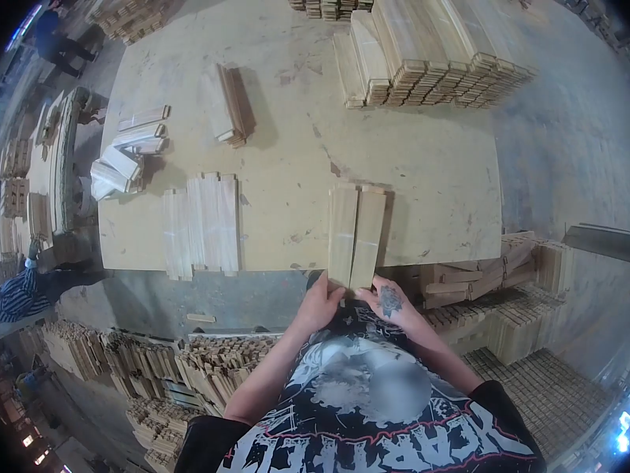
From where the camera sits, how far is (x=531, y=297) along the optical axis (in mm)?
1016

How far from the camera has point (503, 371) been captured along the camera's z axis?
0.90m

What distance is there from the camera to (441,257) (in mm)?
526

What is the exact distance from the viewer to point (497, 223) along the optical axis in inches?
19.82

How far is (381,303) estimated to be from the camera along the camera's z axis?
1.433ft

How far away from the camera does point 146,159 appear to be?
0.56 m

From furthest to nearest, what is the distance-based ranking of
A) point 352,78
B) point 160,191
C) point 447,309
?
point 447,309 > point 160,191 > point 352,78

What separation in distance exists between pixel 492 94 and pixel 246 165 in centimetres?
62.2

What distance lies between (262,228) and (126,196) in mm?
472

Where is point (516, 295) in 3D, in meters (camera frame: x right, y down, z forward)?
(1.254, 0.364, 1.087)

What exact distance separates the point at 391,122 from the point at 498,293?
4.476 ft

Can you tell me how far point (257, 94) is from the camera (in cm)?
51.7

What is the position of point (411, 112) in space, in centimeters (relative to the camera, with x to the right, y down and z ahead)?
(23.2, -30.2, 49.6)

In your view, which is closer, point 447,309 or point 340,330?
point 340,330

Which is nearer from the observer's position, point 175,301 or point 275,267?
point 275,267

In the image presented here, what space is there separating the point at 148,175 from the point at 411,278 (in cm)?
134.5

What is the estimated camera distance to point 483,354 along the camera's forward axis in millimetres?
1132

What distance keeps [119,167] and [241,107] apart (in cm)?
37.6

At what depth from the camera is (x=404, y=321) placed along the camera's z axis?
39.5cm

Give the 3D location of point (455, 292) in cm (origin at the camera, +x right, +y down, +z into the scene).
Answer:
(69.0, 27.0, 102.3)

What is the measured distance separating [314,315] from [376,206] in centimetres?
25.0

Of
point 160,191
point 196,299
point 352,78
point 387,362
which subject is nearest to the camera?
point 387,362

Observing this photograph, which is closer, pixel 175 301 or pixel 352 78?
pixel 352 78
